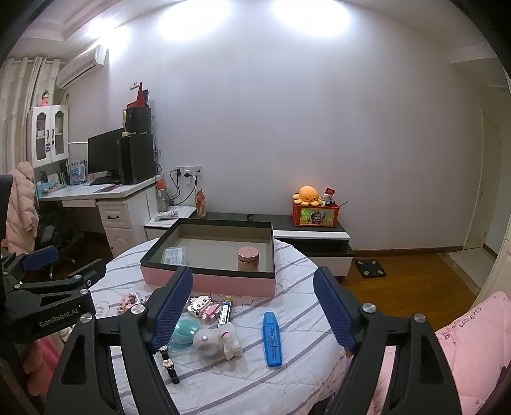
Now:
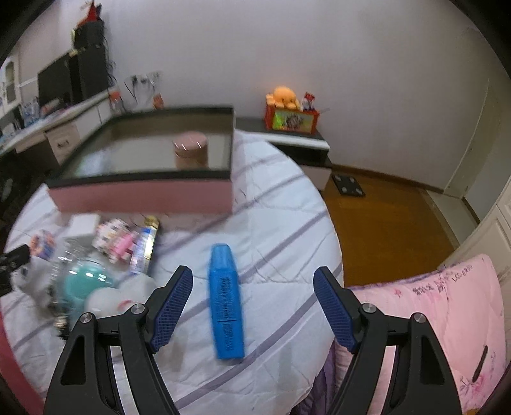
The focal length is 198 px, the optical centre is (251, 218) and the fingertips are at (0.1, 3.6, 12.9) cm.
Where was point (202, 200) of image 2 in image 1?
[258, 289]
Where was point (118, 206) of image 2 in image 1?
[200, 288]
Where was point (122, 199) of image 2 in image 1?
[203, 284]
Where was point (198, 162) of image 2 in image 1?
[253, 265]
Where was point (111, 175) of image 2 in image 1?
[195, 268]
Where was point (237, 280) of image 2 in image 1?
[278, 329]
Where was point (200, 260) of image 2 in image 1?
[257, 320]
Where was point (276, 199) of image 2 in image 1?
[300, 287]
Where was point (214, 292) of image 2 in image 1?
[266, 334]
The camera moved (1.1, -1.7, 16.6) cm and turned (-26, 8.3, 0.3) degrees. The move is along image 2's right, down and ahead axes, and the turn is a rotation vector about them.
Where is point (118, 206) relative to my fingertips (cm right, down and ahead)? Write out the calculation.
Same point in image 1: (200, 288)
Lens distortion: too large to triangulate
Depth by eye: about 20.0 cm
Right of the camera: about -16.2 cm
Down from the camera: about -1.5 cm
From the fingertips = (right, down, depth) - fingertips = (-16.2, -1.5, 20.0) - (0.1, 3.6, 12.9) = (-16.3, -5.1, 7.1) cm
Would closing now pinch that exact spot? no
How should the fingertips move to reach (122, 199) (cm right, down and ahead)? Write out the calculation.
Same point in image 1: (203, 284)
Lens distortion: too large to triangulate
Depth by eye: about 19.4 cm
Right of the camera: about -15.1 cm
Down from the camera: about -2.2 cm
From the fingertips = (right, down, depth) - fingertips = (-15.1, -2.2, 19.4) - (0.1, 3.6, 12.9) = (-15.2, -5.8, 6.5) cm
Would closing now pinch that exact spot? no
